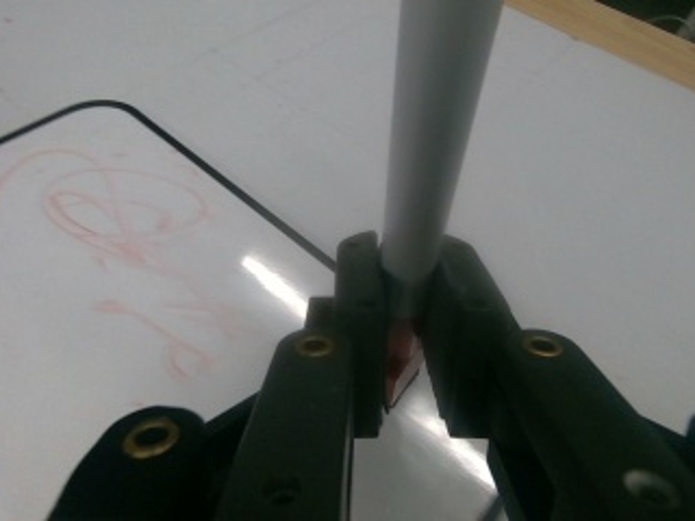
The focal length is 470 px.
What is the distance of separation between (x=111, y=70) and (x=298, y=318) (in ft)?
0.50

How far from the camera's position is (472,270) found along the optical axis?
0.289 feet

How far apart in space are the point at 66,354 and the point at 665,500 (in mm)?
139

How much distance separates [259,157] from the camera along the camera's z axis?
0.18m

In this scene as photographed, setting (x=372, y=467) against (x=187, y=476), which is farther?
(x=372, y=467)

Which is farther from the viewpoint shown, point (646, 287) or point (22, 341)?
point (646, 287)

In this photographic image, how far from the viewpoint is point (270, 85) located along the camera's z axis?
0.21m

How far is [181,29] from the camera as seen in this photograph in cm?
23.3

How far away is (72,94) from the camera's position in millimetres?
200

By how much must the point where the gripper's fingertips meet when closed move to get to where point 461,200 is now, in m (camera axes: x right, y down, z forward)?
(0.031, -0.029, 0.067)

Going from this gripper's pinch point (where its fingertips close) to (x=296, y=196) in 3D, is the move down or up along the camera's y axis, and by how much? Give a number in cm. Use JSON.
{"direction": "up", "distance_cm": 3.0}

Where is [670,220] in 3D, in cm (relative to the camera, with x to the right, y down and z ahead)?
(12.7, -1.6, 18.1)

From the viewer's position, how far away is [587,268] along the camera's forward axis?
16.5 cm

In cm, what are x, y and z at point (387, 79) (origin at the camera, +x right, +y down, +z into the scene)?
(1.9, -8.5, 22.1)

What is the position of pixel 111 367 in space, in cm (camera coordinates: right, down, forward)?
(-6.4, 2.9, 13.0)

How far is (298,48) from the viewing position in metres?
0.23

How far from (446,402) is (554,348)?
2.1cm

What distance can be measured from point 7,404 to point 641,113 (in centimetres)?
27.0

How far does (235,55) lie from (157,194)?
0.308 feet

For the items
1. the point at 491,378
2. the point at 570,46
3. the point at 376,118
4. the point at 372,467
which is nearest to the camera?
the point at 491,378

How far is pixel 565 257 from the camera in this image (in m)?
0.17

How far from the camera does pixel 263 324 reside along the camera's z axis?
0.14m

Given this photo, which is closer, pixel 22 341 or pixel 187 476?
pixel 187 476

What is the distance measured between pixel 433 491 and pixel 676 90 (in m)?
0.24

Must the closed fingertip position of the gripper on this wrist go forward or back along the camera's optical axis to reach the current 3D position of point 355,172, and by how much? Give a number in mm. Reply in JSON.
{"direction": "forward", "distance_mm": 72}

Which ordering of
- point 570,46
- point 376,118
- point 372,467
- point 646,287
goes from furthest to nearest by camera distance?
point 570,46 → point 376,118 → point 646,287 → point 372,467

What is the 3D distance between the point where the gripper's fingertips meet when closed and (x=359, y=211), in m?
0.07
